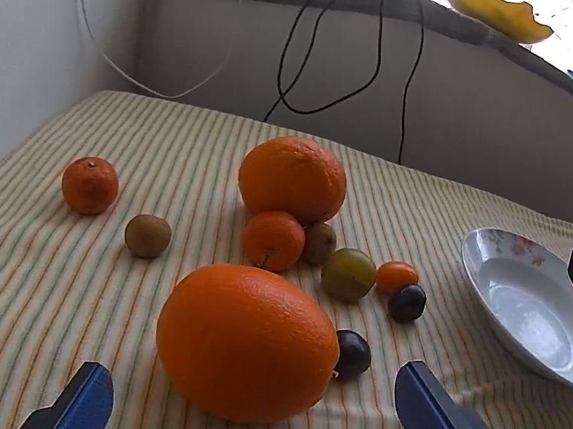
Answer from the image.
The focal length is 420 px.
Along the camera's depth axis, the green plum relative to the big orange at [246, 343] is farther.
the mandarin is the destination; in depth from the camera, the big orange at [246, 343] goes farther
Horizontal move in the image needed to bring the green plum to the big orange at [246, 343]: left.
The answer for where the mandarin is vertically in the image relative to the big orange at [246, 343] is up.
